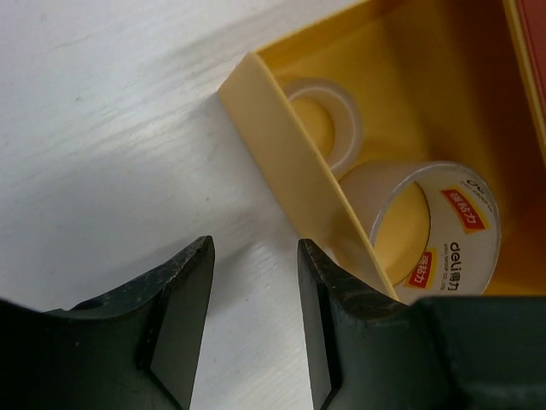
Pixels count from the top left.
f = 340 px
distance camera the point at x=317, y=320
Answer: 3.7 inches
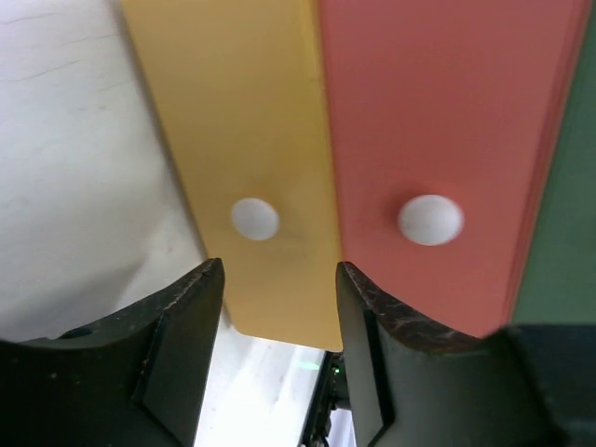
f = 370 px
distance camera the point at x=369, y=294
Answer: 4.0 inches
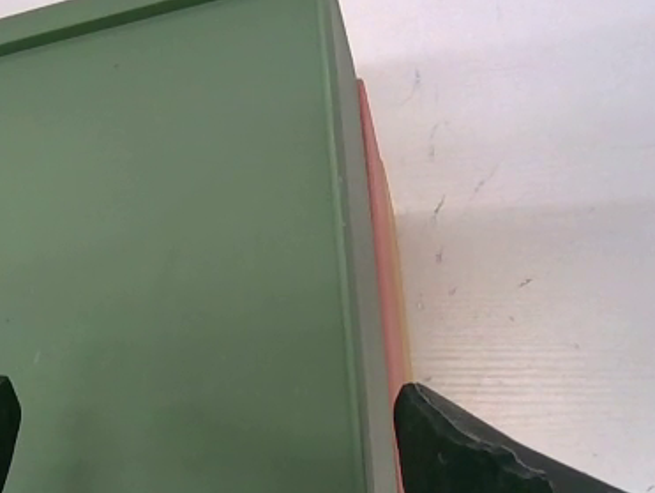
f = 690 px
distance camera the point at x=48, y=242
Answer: 6.9 inches
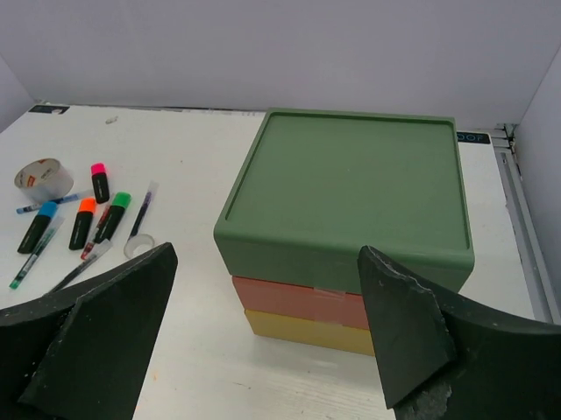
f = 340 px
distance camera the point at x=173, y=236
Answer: 22.2 inches
